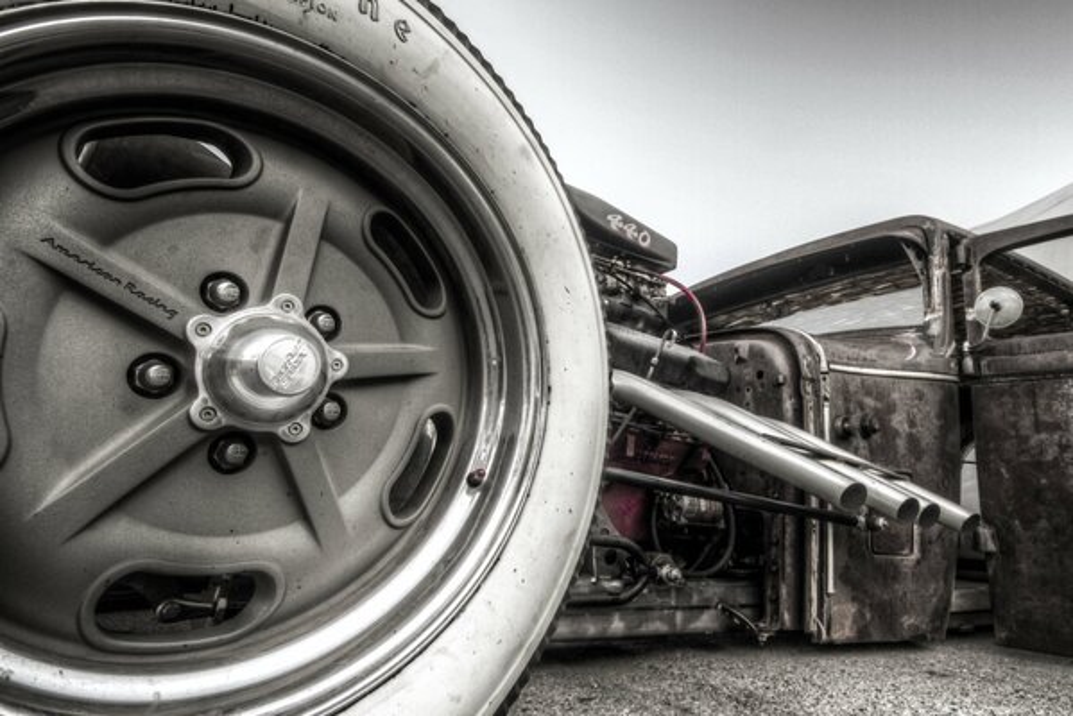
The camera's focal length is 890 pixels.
the door panel at (914, 446) observed depth:
2.08m.
farther item, the spot at (165, 457) vs the metal tubing at (738, 441):
The metal tubing at (738, 441).
measured depth of the spot at (455, 409):
1.33m.
range to the spot at (92, 321):
1.12m.
the spot at (194, 539) camera depth:
1.16m.
direct distance the door panel at (914, 446)–the spot at (92, 321):
1.74m.
